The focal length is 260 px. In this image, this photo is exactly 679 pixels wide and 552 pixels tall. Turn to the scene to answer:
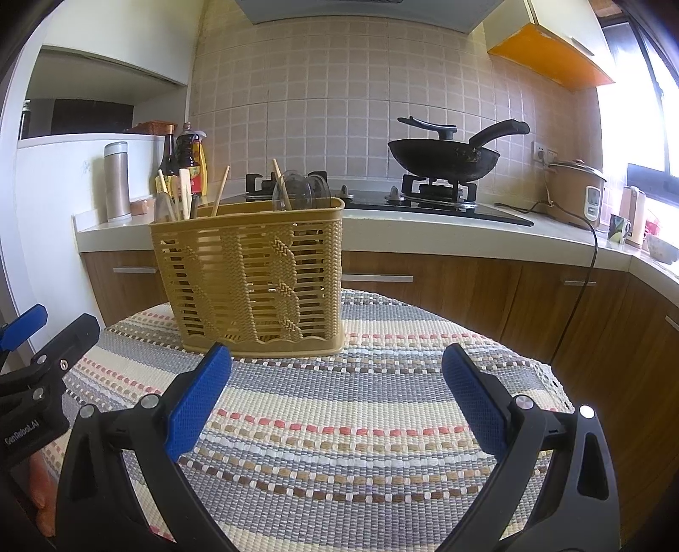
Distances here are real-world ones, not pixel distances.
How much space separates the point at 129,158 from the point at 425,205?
0.862 meters

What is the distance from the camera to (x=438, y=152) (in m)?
0.518

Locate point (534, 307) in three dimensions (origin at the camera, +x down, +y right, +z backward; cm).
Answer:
(6.6, 41.4, -43.6)

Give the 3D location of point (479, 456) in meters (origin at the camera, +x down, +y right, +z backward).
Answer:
(0.135, 0.106, -0.139)

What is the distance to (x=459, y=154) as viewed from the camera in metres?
0.498

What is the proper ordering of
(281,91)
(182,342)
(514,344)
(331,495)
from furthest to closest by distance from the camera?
1. (281,91)
2. (514,344)
3. (182,342)
4. (331,495)

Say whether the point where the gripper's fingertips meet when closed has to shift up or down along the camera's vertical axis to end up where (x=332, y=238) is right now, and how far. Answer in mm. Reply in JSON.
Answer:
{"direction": "up", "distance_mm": 67}

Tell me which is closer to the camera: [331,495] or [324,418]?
[331,495]

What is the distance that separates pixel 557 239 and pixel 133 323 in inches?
28.69

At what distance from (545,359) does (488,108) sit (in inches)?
36.56

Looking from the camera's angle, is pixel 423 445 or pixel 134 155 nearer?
pixel 423 445

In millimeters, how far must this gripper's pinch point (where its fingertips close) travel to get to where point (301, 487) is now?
107

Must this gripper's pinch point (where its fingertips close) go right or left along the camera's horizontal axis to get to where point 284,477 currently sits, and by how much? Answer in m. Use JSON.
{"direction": "left", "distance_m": 0.038}

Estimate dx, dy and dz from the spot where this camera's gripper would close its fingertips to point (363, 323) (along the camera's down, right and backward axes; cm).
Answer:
(2.0, 2.9, -18.1)

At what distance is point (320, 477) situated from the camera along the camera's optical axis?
13.9 centimetres

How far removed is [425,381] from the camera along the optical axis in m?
0.219

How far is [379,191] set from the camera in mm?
825

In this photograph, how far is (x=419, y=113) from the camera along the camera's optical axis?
0.798 m

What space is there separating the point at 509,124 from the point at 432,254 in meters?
0.270

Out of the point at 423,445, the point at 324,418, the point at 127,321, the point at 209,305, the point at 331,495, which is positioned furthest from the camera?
the point at 127,321

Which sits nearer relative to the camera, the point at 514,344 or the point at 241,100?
the point at 514,344

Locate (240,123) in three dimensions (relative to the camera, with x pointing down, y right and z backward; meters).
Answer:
(-0.590, -0.377, -0.831)

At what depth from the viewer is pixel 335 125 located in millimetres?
834

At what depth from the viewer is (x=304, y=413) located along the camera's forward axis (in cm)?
19.2

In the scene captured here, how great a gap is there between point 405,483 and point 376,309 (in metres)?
0.226

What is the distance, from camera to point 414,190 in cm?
68.9

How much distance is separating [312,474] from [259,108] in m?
1.058
